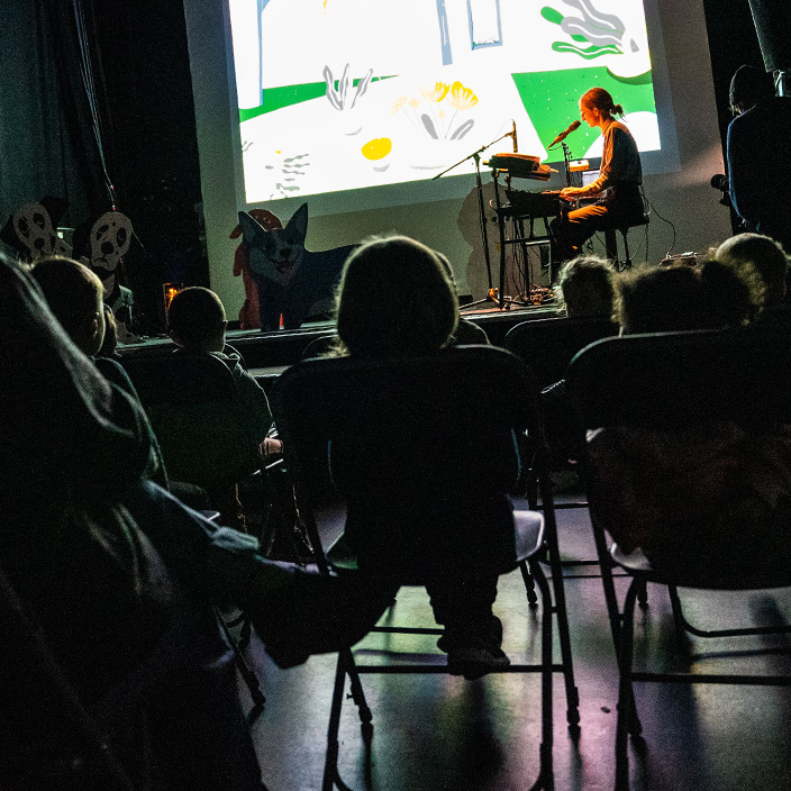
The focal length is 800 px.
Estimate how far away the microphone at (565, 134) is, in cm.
594.1
